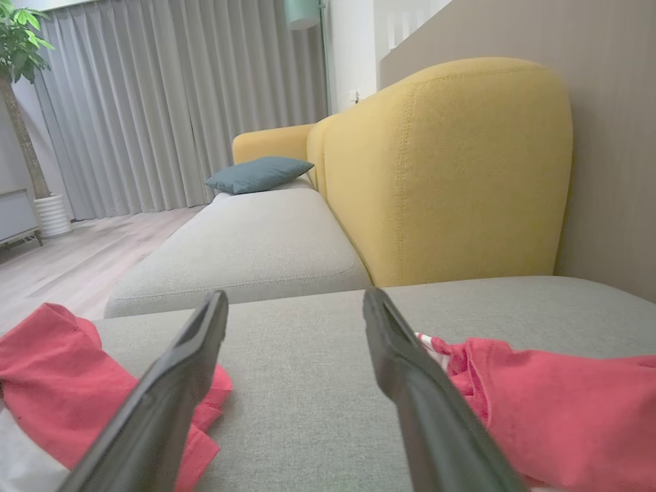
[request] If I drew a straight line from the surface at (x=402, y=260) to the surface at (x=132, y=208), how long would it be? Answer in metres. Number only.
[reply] 3.895
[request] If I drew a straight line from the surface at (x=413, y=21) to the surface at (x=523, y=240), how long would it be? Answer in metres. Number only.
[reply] 1.490
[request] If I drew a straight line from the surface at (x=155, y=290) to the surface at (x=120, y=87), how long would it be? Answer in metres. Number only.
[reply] 3.635
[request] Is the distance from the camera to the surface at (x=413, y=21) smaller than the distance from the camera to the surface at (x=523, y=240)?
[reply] no
